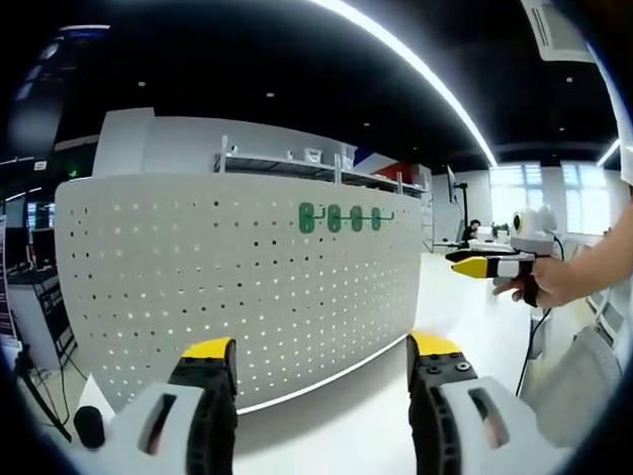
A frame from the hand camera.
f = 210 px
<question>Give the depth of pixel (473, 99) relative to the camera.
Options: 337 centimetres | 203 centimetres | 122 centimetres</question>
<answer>203 centimetres</answer>
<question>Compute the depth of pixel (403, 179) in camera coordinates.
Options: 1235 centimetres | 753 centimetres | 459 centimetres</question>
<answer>459 centimetres</answer>
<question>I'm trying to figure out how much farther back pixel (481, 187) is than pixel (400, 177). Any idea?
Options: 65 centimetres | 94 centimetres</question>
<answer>94 centimetres</answer>
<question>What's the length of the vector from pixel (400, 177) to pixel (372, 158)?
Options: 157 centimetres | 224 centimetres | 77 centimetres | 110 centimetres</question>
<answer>110 centimetres</answer>
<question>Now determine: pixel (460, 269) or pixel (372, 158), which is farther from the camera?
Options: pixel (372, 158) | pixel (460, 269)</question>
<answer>pixel (372, 158)</answer>
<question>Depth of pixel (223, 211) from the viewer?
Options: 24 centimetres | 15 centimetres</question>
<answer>24 centimetres</answer>
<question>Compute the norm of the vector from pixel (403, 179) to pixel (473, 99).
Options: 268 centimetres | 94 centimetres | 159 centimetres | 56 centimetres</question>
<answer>268 centimetres</answer>
